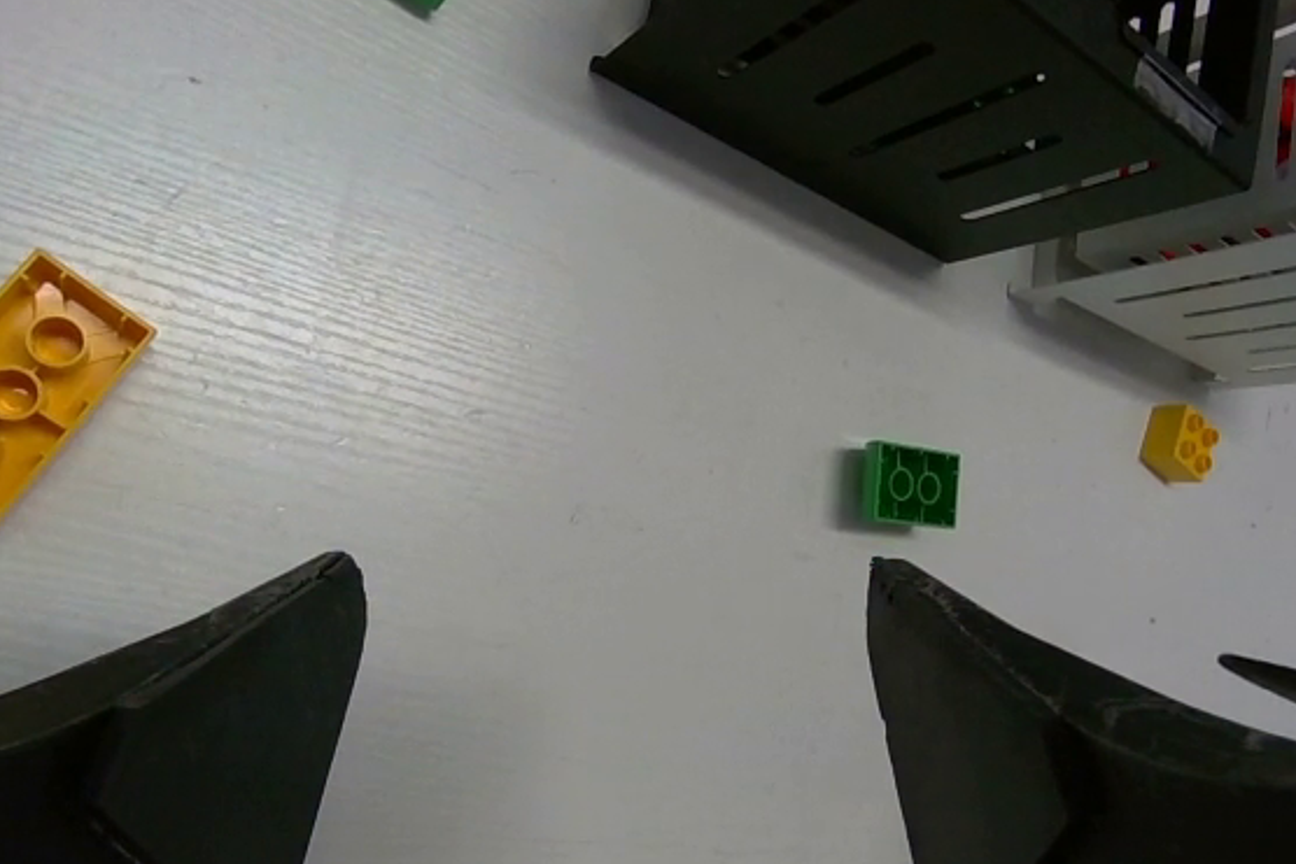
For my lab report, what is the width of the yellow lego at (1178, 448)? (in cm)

roughly 3.7cm

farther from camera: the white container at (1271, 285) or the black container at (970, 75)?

the white container

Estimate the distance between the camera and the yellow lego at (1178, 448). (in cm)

roughly 47.9cm

